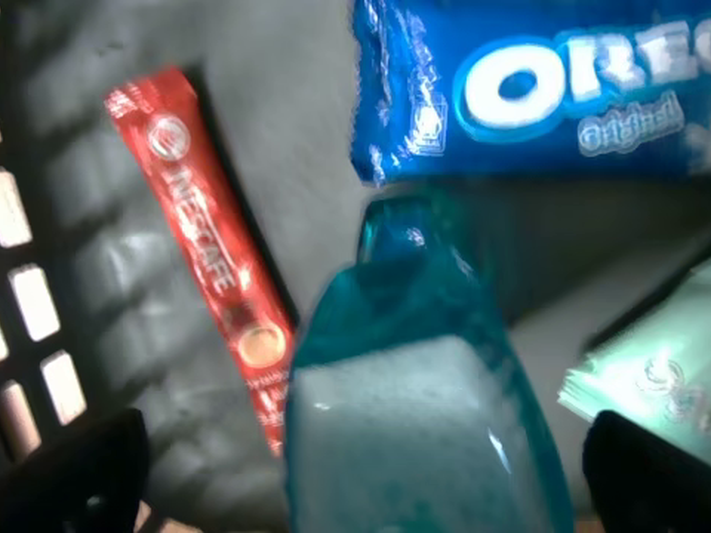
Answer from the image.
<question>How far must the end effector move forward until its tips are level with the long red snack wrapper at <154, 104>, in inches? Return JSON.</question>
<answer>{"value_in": 4.1}</answer>
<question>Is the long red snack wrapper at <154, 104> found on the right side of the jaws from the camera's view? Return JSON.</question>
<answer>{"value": false}</answer>
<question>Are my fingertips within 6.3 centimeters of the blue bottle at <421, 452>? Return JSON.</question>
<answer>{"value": true}</answer>
